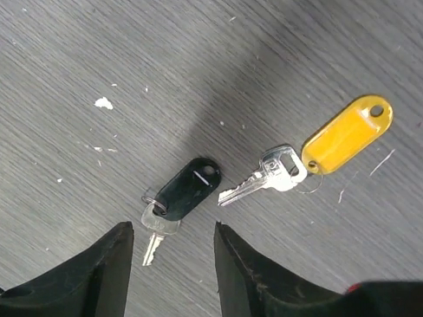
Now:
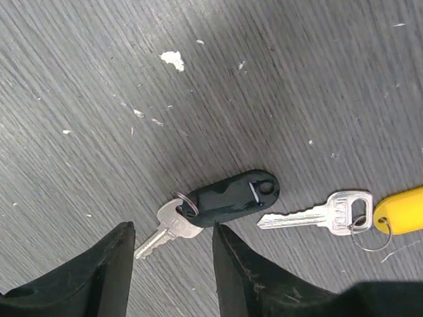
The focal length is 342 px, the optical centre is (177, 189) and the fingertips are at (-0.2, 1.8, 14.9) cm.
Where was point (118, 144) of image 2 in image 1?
[95, 176]
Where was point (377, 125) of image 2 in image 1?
[261, 90]
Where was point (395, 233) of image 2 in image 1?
[330, 171]
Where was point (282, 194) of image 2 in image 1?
[223, 171]
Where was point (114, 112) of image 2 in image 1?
[83, 154]
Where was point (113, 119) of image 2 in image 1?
[85, 159]
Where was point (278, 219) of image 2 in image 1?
[232, 193]
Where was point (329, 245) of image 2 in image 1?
[285, 202]
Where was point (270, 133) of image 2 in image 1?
[190, 128]
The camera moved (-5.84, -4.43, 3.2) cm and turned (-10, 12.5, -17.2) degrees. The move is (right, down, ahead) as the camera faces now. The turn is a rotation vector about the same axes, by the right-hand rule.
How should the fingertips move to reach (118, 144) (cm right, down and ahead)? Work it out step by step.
Same point in image 1: (95, 176)
Lens distortion: small
Corrected for the turn = (95, 176) rotated by (10, -12.5, 17.2) degrees = (26, 74)
Parallax in x = 26 − 118 = -92 px
Pixels from centre = 26 − 177 = -151 px
Depth = (focal length × move right − pixels from centre × move ahead) / parallax = (342 × (-5.84) − (-151) × 3.2) / (-92) = (-1997.28 − (-483.2)) / (-92) = -1514.08 / (-92) = 16.5 cm
Right of the camera = (x − centre x) × depth / focal length = (118 − 177) × 16.5 / 342 = -2.8 cm
Down from the camera = (y − centre y) × depth / focal length = (144 − 189) × 16.5 / 342 = -2.2 cm
From the fingertips = (right, down, depth) − fingertips = (-2.8, -2.2, 16.5) − (-0.2, 1.8, 14.9) = (-2.6, -4.0, 1.6) cm
Between the fingers? no
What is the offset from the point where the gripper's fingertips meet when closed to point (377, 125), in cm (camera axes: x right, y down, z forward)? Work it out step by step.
Same point in image 1: (261, 90)
Lens distortion: small
Corrected for the turn = (261, 90) rotated by (10, -12.5, 17.2) degrees = (223, 47)
Parallax in x = 223 − 377 = -154 px
Pixels from centre = 223 − 177 = 46 px
Depth = (focal length × move right − pixels from centre × move ahead) / parallax = (342 × (-5.84) − 46 × 3.2) / (-154) = (-1997.28 − 147.2) / (-154) = -2144.48 / (-154) = 13.9 cm
Right of the camera = (x − centre x) × depth / focal length = (377 − 177) × 13.9 / 342 = 8.1 cm
Down from the camera = (y − centre y) × depth / focal length = (125 − 189) × 13.9 / 342 = -2.6 cm
From the fingertips = (right, down, depth) − fingertips = (8.1, -2.6, 13.9) − (-0.2, 1.8, 14.9) = (8.3, -4.4, -1.0) cm
Between the fingers? no
